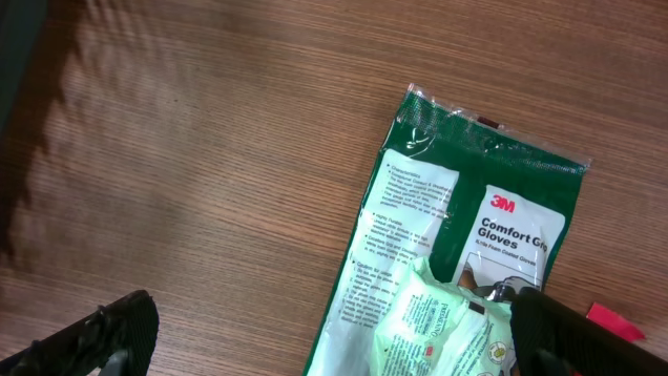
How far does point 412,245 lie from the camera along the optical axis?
0.224 meters

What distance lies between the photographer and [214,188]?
9.40 inches

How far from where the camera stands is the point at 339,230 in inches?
9.31

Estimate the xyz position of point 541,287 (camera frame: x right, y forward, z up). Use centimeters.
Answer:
(13.8, 22.5, -6.6)

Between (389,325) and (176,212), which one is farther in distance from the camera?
(176,212)

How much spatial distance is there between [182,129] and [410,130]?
0.161 m

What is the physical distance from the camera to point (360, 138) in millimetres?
244

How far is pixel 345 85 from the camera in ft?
0.817

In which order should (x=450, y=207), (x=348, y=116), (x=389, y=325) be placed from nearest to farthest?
(x=389, y=325)
(x=450, y=207)
(x=348, y=116)

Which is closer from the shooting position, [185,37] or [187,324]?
[187,324]

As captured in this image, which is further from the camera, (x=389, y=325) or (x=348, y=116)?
(x=348, y=116)

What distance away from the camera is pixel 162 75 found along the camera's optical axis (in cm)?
24.9

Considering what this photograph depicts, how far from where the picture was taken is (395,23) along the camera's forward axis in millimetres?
255

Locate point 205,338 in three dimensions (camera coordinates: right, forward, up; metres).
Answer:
(-0.086, 0.227, -0.101)

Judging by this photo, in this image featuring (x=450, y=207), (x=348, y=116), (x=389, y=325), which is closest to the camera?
(x=389, y=325)

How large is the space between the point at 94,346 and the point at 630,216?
0.311 m

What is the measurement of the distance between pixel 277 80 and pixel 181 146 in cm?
8.4

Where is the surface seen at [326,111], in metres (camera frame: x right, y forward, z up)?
(-0.006, 0.246, 0.055)

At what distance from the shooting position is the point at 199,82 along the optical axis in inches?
9.77

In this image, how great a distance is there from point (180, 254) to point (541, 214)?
0.247 m

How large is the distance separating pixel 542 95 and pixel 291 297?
23.2cm

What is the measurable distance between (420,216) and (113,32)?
261mm

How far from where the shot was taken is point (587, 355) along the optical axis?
6.7cm
